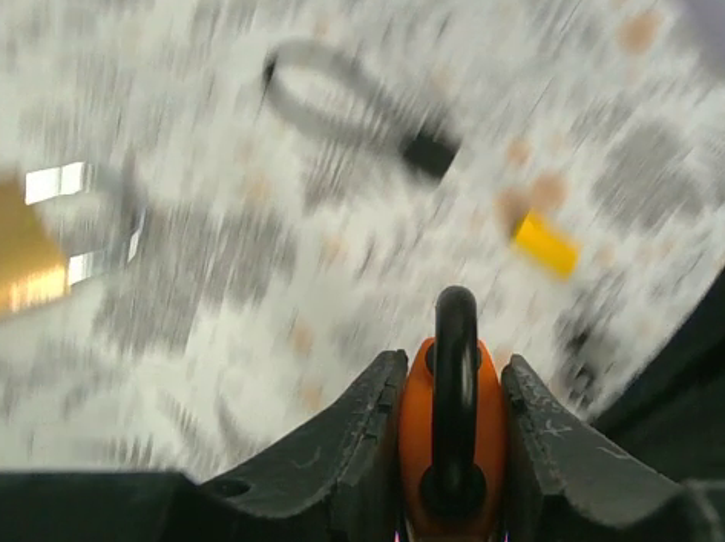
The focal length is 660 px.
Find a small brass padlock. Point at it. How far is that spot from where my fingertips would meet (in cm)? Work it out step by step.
Where the fingertips would meet: pixel (451, 365), depth ≈ 14.9 cm
Small brass padlock: pixel (0, 268), depth ≈ 30.4 cm
Ahead = object depth - fingertip depth = 30.4 - 14.9 = 15.5 cm
Right of the fingertips ≈ -21.2 cm
Down from the fingertips ≈ -2.5 cm
Straight-line distance = √(ahead² + right² + down²) = √(15.5² + (-21.2)² + (-2.5)²) = 26.4 cm
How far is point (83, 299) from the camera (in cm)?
33.1
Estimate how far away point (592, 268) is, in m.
0.508
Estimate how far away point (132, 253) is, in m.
0.351
